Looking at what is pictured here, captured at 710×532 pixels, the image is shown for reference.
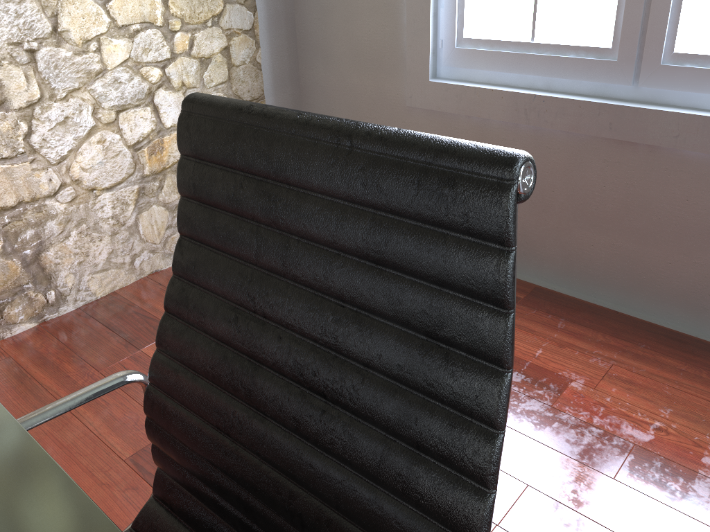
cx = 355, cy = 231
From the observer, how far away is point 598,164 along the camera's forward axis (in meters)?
2.04

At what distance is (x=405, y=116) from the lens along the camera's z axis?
2.50 metres

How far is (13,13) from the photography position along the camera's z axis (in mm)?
1858

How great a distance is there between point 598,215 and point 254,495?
173 centimetres

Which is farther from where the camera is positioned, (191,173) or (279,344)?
(191,173)

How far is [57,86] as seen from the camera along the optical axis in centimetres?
201

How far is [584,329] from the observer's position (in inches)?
79.3

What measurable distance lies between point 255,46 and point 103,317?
125 cm

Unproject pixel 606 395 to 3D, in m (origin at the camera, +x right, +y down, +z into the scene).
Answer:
(0.70, 0.46, 1.72)

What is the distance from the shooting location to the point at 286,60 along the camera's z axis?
2.74m

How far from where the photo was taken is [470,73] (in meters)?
2.33

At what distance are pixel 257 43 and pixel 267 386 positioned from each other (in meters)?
2.17

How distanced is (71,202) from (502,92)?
5.12 ft

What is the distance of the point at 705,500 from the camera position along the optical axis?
1.39m

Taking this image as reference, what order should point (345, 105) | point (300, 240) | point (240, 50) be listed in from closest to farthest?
point (300, 240) < point (240, 50) < point (345, 105)

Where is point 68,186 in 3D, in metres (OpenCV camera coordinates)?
(-0.99, -0.16, 2.12)

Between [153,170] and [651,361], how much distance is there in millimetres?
1853

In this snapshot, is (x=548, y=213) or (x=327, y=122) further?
(x=548, y=213)

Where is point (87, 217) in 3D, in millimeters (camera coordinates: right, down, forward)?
(-958, -52, 2200)

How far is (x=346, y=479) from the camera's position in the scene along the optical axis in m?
0.60

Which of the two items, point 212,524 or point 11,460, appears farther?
point 212,524

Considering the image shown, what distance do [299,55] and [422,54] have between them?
69cm

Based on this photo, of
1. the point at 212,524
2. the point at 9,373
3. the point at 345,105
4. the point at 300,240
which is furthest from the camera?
the point at 345,105
